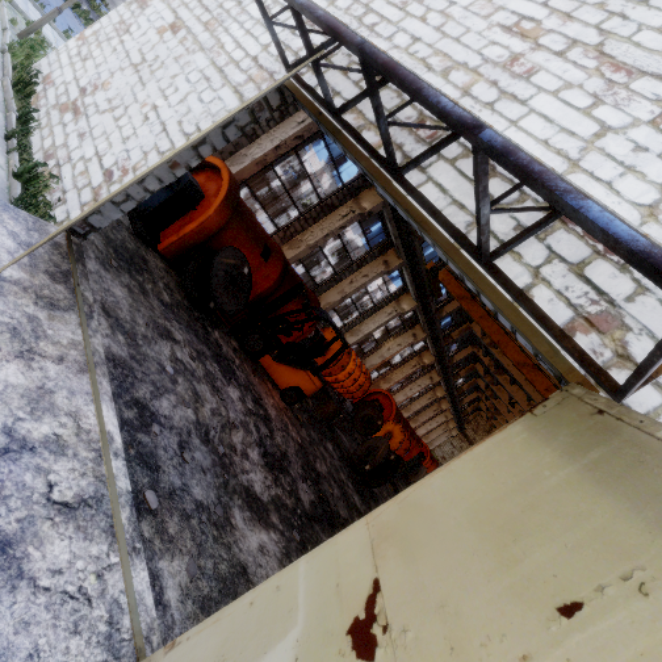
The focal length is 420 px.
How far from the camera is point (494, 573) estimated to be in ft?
6.99

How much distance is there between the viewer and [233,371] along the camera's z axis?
9.28m

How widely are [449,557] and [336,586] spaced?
79cm

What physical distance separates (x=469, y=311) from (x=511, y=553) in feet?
67.6

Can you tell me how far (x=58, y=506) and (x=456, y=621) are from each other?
324 cm

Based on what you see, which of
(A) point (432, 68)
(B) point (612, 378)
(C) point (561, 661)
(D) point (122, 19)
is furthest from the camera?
(D) point (122, 19)

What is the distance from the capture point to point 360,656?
2188 millimetres

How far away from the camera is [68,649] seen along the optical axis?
9.97 feet

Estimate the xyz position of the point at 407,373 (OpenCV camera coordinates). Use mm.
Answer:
(5821, 3139, 31953)

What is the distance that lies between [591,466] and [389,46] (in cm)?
563

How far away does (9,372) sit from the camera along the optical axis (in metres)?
3.99

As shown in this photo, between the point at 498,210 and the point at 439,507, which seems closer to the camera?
the point at 439,507

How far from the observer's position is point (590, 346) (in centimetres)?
318

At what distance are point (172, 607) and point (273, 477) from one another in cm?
422

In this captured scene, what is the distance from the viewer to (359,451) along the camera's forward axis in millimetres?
15002

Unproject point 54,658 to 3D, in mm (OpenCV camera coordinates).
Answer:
(-1846, 2179, 2941)

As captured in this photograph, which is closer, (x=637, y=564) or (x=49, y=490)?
(x=637, y=564)

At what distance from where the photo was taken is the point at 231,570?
514 cm

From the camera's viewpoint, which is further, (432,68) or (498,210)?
(432,68)

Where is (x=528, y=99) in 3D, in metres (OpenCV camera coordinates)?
(2.11, -2.48, 4.35)

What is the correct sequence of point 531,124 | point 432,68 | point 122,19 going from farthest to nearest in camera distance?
point 122,19, point 432,68, point 531,124

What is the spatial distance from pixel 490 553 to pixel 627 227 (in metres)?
1.75

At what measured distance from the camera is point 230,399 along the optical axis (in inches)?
320
